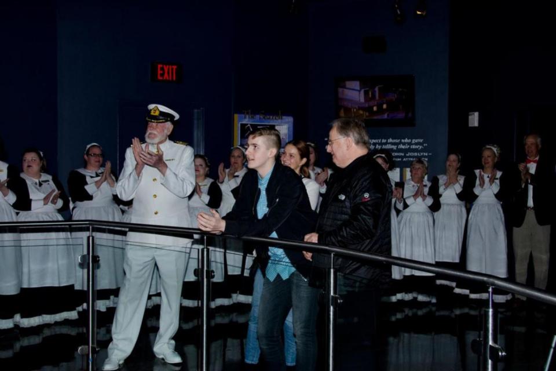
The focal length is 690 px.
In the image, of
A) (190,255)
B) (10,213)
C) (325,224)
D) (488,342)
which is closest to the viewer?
(488,342)

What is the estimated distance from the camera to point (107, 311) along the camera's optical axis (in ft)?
15.5

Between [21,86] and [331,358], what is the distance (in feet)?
18.6

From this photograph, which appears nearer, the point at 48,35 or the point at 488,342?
the point at 488,342

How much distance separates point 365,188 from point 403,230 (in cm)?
496

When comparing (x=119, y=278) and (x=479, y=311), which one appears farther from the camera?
(x=119, y=278)

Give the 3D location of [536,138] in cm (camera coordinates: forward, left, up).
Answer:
(752, -283, 52)

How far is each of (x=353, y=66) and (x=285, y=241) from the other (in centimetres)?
698

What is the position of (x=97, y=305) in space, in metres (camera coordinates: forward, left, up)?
(4.68, 1.23, -0.82)

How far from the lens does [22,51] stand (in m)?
7.73

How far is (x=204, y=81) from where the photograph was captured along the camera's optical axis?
9.04m

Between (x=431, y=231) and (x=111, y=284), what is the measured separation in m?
4.65

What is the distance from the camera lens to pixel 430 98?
32.1 ft

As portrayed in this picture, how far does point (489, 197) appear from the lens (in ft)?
26.2

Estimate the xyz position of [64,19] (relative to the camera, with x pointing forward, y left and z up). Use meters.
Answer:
(8.09, 2.51, 1.95)

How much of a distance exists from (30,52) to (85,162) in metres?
1.42

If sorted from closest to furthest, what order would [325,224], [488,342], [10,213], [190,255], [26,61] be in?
[488,342] < [325,224] < [190,255] < [10,213] < [26,61]

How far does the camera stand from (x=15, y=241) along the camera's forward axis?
478cm

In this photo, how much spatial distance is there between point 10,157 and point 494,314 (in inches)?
246

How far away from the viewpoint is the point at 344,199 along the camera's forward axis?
11.7ft

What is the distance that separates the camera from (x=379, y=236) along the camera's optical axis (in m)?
3.54

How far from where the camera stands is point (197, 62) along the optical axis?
8977 mm
